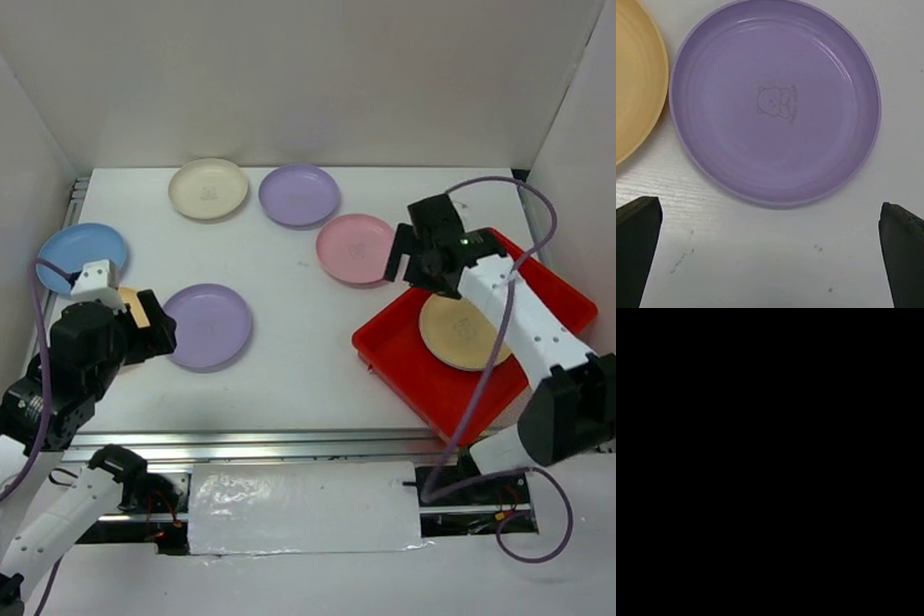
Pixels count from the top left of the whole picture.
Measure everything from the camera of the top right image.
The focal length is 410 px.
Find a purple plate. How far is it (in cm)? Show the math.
Position in the image: (775, 100)
Endpoints: (689, 36), (861, 165)
Size in pixels = √((861 − 689)² + (165 − 36)²) = 215 px
Real size ≈ 20.2 cm
Distance from the camera = focal length × real size / size in pixels = 410 × 20.2 / 215 = 38.5 cm
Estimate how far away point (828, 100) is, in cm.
41.1
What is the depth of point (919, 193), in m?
0.419
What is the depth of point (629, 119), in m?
0.361
